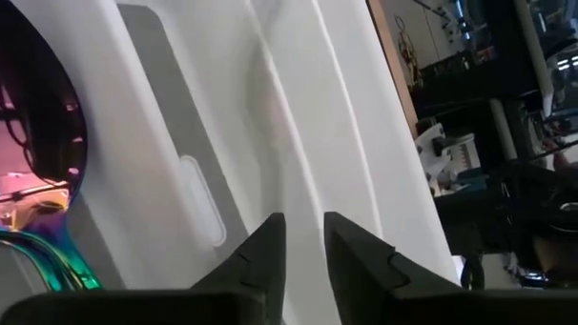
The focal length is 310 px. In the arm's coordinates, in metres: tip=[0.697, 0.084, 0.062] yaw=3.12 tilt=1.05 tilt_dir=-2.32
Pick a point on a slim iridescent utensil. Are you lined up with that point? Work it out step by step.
Slim iridescent utensil: at (26, 118)
Where the gripper would land if lowered straight down: (208, 243)
Offset right in the picture: about -0.079 m
Offset up in the picture: about 0.023 m
Picture right, in the arm's axes = (cos(yaw), sin(yaw)) = (cos(3.12), sin(3.12)) = (-1.000, 0.022)
Picture up, in the arm's axes = (-sin(yaw), cos(yaw)) = (-0.022, -1.000)
Move = offset right * picture right + offset up * picture up = -0.079 * (-1.000, 0.022) + 0.023 * (-0.022, -1.000) = (0.078, -0.025) m
Target = tip + move = (0.697, 0.084) + (0.078, -0.025) = (0.775, 0.059) m
Distance to move = sqrt(0.078^2 + (-0.025)^2) = 0.082 m
Lined up (within 0.02 m)? 0.082 >= 0.02, so no
